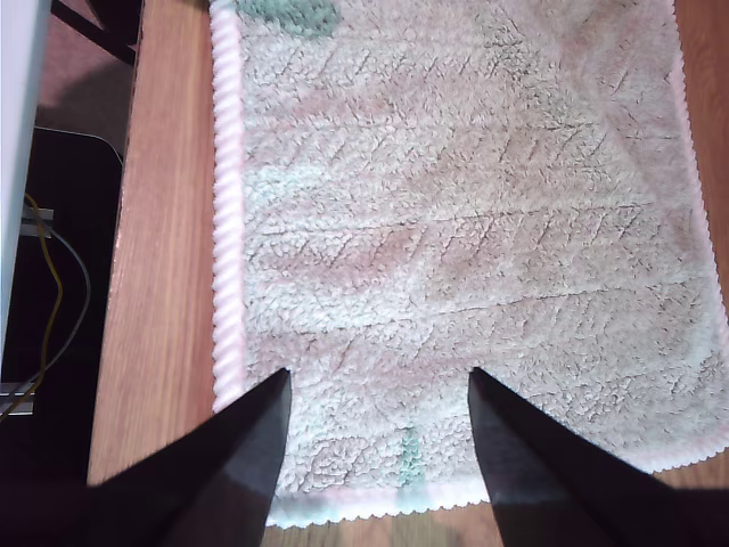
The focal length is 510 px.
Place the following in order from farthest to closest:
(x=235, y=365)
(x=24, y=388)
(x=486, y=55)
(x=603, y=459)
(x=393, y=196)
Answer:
(x=24, y=388) → (x=486, y=55) → (x=393, y=196) → (x=235, y=365) → (x=603, y=459)

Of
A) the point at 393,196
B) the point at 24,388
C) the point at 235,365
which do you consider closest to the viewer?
the point at 235,365

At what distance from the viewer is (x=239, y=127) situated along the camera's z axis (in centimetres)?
19.9

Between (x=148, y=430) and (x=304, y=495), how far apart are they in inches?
2.29

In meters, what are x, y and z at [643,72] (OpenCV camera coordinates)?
(0.155, -0.117, 0.296)

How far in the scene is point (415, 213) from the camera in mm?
222

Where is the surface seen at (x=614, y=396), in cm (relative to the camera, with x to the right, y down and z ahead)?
(11.5, 5.7, 24.6)

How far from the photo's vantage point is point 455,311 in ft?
0.725

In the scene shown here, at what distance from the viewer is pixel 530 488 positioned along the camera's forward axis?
94 millimetres

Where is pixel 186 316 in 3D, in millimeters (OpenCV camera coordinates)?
(-65, 14, 180)

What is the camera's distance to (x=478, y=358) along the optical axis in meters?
0.221

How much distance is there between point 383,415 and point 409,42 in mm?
163

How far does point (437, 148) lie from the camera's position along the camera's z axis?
0.232 meters

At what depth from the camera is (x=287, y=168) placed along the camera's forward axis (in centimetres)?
20.3

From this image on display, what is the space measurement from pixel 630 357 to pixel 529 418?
18.1cm

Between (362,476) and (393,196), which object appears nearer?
(362,476)

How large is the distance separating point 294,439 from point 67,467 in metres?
0.644

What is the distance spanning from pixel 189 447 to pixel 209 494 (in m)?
0.011

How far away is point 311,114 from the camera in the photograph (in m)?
0.211

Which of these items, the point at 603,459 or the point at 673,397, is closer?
the point at 603,459

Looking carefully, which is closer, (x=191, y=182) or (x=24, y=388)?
(x=191, y=182)

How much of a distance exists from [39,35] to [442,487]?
0.727 ft

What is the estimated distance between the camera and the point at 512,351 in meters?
0.228
